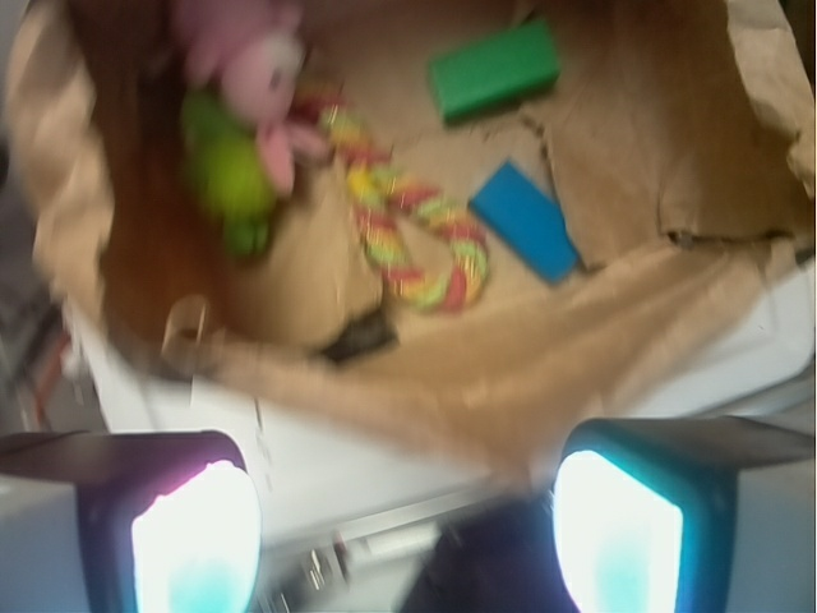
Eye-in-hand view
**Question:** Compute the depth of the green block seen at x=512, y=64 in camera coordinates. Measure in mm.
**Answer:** Looks like 203 mm.

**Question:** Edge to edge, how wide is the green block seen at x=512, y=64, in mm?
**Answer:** The green block seen at x=512, y=64: about 33 mm.

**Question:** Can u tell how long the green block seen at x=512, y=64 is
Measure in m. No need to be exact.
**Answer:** I'd say 0.06 m.

